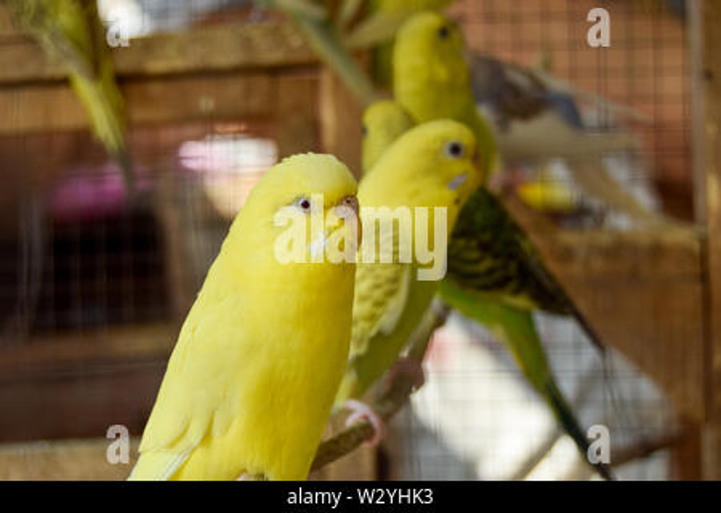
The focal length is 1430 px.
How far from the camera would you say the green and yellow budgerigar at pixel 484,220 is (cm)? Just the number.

50.6

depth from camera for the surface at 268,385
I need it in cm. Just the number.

36.0

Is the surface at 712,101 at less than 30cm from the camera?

No.

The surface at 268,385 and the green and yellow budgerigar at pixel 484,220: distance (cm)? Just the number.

16.7

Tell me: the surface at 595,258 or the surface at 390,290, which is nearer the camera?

surface at 390,290

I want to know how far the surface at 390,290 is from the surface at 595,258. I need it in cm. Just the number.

24.8

